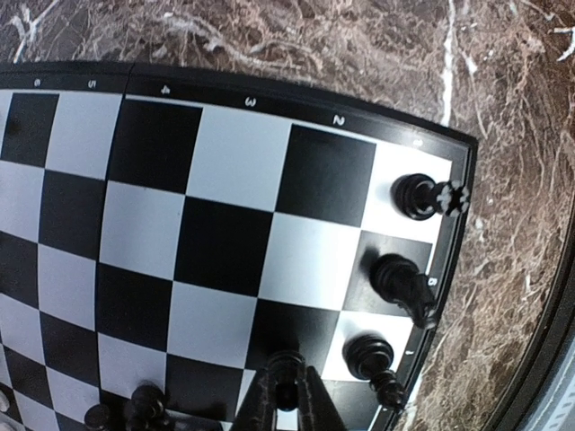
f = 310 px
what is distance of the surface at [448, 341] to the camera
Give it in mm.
roughly 134 mm
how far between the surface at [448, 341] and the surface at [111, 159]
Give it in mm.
roughly 175 mm
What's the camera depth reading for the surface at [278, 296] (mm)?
roughly 109 mm
